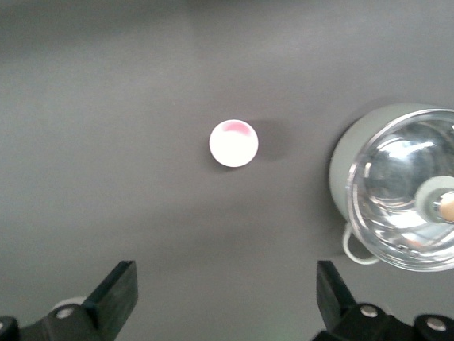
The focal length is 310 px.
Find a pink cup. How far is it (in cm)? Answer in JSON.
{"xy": [233, 143], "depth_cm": 54.6}
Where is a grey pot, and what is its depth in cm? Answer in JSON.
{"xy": [343, 171], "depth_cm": 48.6}
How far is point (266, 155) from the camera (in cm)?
57.2
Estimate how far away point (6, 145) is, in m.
0.592
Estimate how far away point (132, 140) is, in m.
0.578
